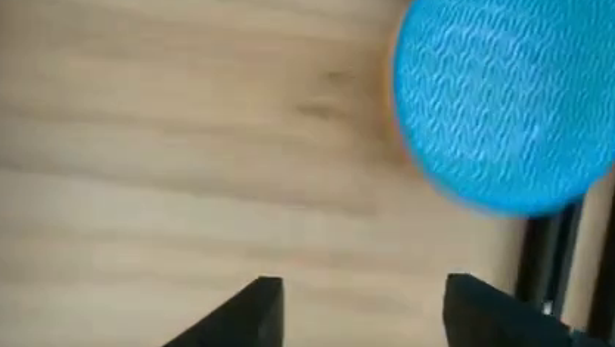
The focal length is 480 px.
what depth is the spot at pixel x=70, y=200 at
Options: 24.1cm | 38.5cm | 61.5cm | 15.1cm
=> 24.1cm
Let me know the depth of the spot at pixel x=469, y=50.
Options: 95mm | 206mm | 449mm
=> 206mm
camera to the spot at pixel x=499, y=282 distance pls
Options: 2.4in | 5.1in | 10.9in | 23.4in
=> 10.9in
